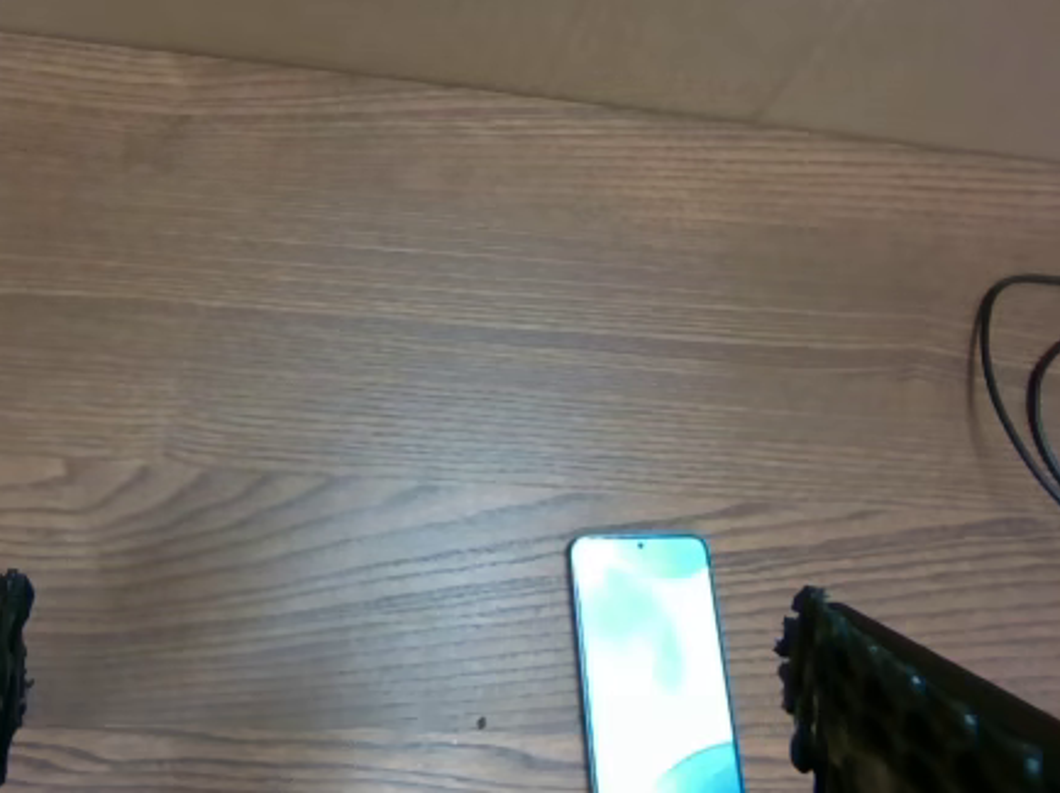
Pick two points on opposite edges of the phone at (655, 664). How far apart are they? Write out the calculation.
Actual size ≈ 7.5 cm
Edges: (582, 671), (723, 658)
Size in the image = √((723 - 582)² + (671 - 658)²) = 142 px
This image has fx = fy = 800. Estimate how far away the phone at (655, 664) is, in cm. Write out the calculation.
Distance = focal length · actual size / size in the image = 800 · 7.5 / 142 = 42.3 cm
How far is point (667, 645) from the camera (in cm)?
40.0
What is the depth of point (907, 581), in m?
0.438
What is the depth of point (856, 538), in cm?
44.2
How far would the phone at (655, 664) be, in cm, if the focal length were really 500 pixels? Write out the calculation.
Distance = focal length · actual size / size in the image = 500 · 7.5 / 142 = 26.4 cm
